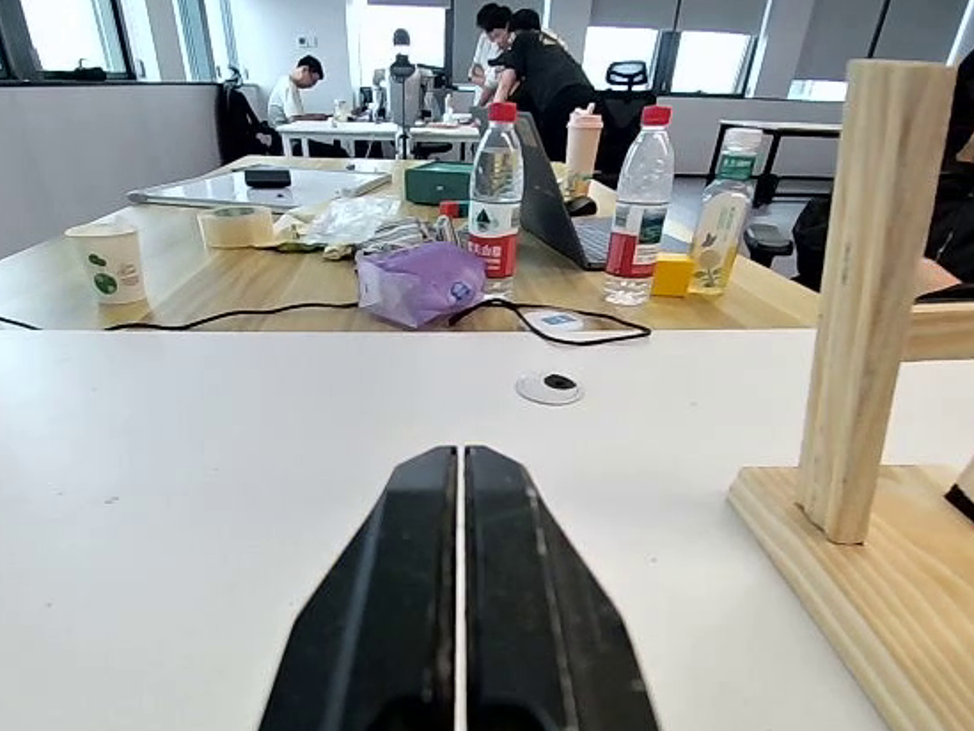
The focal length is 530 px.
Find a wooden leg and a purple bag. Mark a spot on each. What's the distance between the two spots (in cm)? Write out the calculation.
Wooden leg: at (898, 103), depth ≈ 19.5 cm
Purple bag: at (428, 281), depth ≈ 59.3 cm
Difference across the image ≈ 19.0 cm
Depth difference = 59.3 - 19.5 = 39.8 cm
Total distance = √(difference across the image² + depth difference²) = √(19.0² + 39.8²) = 44.1 cm
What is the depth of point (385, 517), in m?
0.075
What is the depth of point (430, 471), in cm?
8.4
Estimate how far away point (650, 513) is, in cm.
31.3
